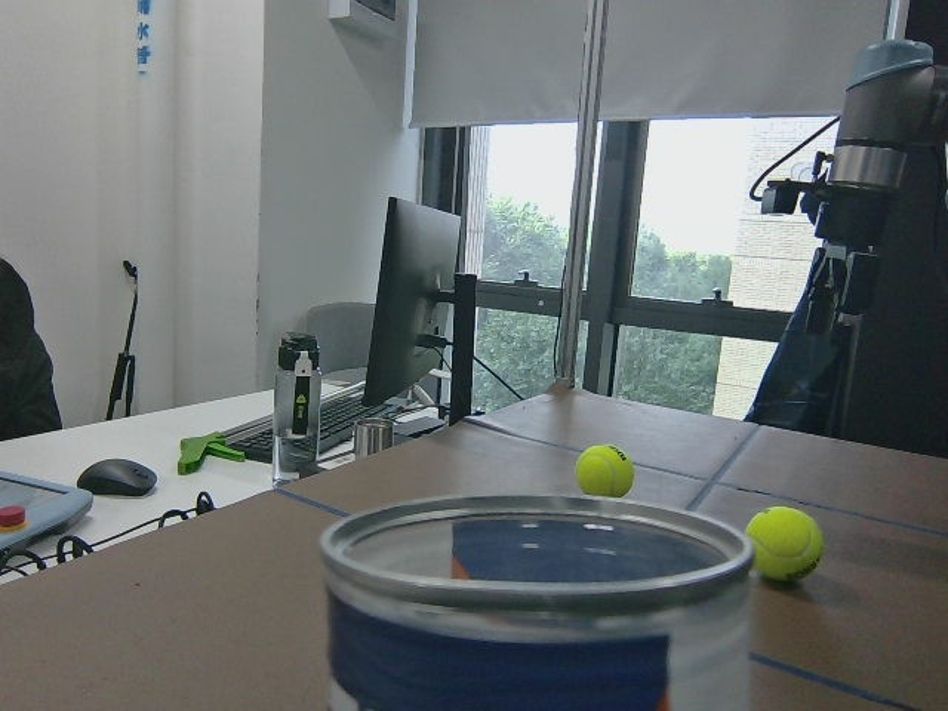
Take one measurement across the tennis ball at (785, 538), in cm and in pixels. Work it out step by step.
True size: about 6.6 cm
Opposite edges: (778, 507), (795, 580)
Size in pixels = sqrt((795 - 778)^2 + (580 - 507)^2) = 75 px
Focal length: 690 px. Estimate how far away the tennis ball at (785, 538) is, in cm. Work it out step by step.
Distance = focal length * true size / size in pixels = 690 * 6.6 / 75 = 60.7 cm
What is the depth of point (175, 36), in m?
2.321
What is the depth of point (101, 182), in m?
2.542
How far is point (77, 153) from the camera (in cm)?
245.2
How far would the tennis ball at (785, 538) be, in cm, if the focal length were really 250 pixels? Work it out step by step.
Distance = focal length * true size / size in pixels = 250 * 6.6 / 75 = 22.0 cm
